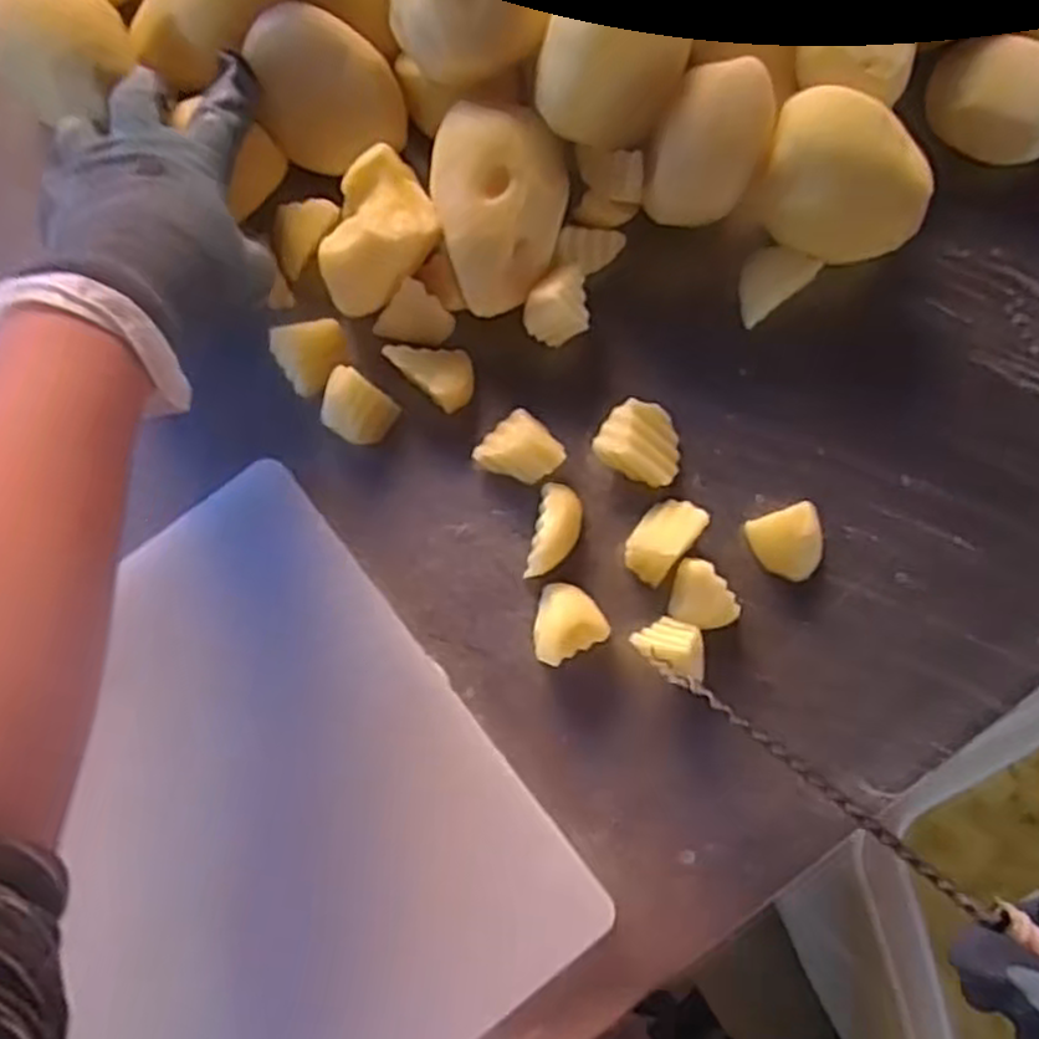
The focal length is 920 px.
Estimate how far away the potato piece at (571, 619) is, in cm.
40.4
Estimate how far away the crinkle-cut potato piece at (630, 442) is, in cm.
41.9
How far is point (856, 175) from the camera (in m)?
0.386
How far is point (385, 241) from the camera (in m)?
0.396
